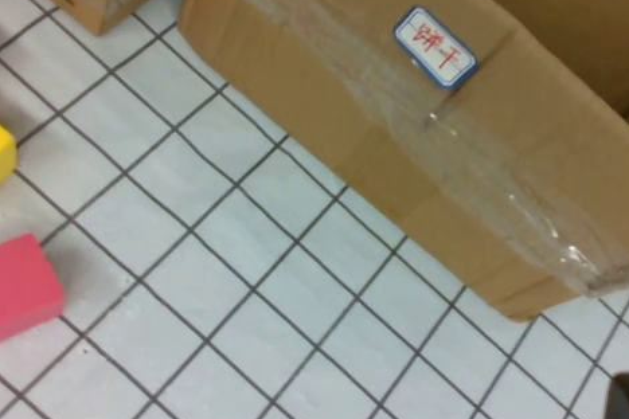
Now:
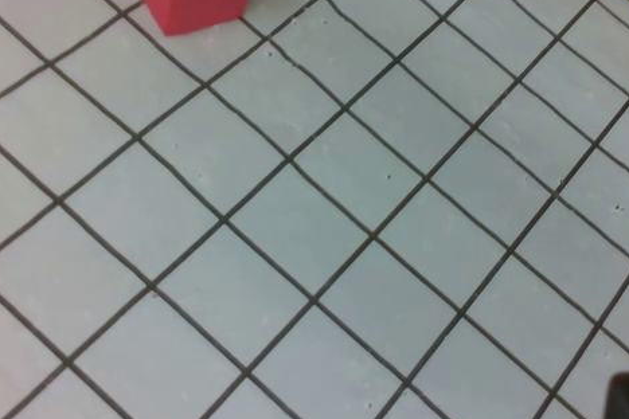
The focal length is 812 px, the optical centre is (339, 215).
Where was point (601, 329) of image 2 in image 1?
out of view
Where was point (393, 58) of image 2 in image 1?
[203, 339]
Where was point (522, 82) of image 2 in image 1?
[320, 349]
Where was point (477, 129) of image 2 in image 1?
[275, 404]
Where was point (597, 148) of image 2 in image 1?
[381, 408]
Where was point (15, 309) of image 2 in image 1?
out of view
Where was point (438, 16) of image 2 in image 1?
[249, 288]
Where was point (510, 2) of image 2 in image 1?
[316, 265]
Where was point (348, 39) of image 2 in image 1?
[162, 325]
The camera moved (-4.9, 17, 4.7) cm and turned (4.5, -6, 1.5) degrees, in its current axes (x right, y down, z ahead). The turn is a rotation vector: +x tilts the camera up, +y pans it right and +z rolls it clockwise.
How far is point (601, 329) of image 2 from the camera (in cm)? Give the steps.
Match in image 1: out of view, so can't triangulate
Depth by eye: about 34.1 cm
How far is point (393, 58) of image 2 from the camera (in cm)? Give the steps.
Match in image 1: (203, 339)
Lens distortion: small
Corrected for the turn = (203, 339) rotated by (-4.5, 6, -1.5) degrees = (292, 406)
Disparity in y = 406 - 58 = 348 px
Pixels from centre = 406 - 215 = 191 px
Depth = (focal length * move down - pixels from centre * move ahead) / disparity = (812 * 17 - 191 * 4.7) / 348 = (13804 - 897.7) / 348 = 12906.3 / 348 = 37.1 cm
